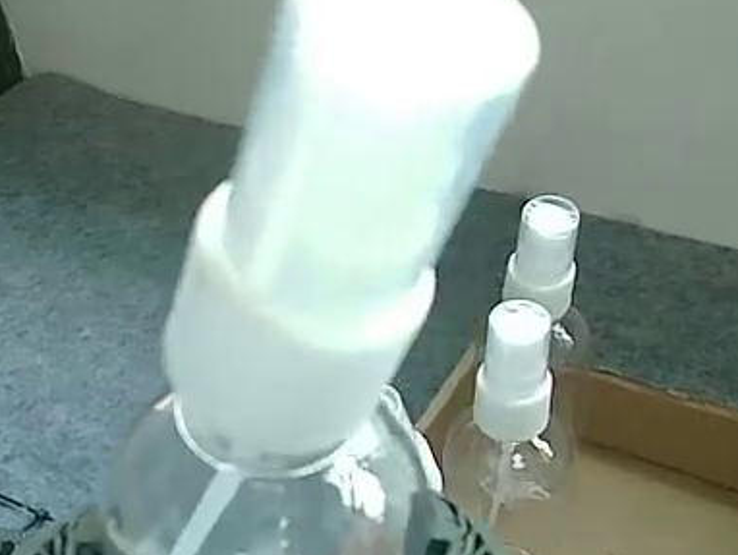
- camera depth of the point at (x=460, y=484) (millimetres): 296
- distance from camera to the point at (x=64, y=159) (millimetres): 680
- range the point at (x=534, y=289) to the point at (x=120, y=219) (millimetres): 385
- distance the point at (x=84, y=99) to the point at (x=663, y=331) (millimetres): 532
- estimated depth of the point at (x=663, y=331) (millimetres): 458
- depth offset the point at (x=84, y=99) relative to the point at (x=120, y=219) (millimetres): 158
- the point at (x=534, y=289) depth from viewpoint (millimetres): 294
